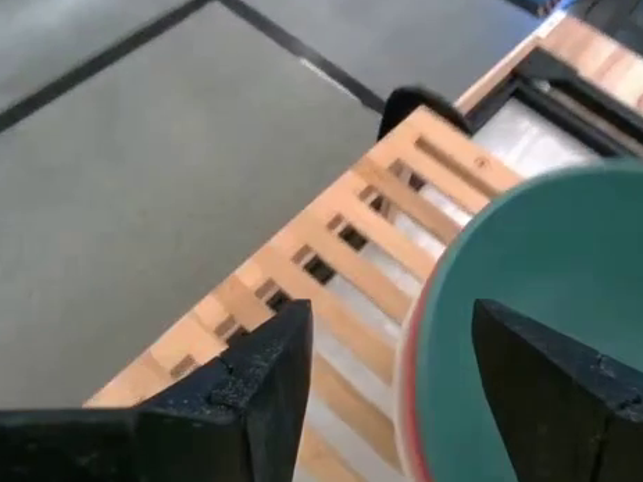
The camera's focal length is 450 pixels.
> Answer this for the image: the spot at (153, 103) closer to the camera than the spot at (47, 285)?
no
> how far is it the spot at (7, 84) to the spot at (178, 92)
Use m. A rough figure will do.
0.5 metres
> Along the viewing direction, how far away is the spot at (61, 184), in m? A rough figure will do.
1.4 metres
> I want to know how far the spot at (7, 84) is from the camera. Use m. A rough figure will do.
1.5 metres
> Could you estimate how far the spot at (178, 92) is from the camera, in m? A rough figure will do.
1.5 metres
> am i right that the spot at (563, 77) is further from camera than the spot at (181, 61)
no
